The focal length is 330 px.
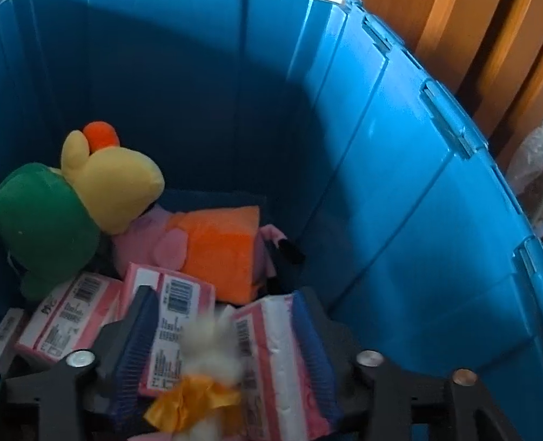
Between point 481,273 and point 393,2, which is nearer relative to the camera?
point 481,273

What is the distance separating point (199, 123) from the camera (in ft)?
1.172

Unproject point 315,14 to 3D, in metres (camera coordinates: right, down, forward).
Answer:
(0.047, -0.189, 0.268)

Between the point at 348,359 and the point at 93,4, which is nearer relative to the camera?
the point at 348,359

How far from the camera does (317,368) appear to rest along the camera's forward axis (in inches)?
3.53

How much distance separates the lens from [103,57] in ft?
0.907

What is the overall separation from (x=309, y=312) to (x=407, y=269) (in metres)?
0.096

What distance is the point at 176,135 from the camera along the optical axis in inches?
14.45

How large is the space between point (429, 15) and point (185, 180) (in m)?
0.416

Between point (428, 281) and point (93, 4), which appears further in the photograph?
point (93, 4)

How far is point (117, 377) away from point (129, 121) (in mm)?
336

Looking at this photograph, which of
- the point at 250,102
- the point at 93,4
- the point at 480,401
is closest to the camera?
the point at 480,401

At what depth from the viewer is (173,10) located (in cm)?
25.4

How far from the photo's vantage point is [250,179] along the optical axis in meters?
0.418

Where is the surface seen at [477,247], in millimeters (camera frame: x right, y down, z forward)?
(92, 13, 128)

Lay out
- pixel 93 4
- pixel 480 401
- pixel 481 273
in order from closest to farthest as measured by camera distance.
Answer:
pixel 480 401, pixel 481 273, pixel 93 4

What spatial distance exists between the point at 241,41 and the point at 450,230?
25.3 cm

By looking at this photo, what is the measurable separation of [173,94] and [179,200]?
14.4 cm

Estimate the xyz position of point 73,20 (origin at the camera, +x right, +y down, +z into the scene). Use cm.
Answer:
(-18.5, -19.5, 23.8)

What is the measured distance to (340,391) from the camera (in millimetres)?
74

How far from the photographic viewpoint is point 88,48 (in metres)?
0.265

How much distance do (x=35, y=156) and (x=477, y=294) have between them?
392 mm

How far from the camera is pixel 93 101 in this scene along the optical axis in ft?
1.027
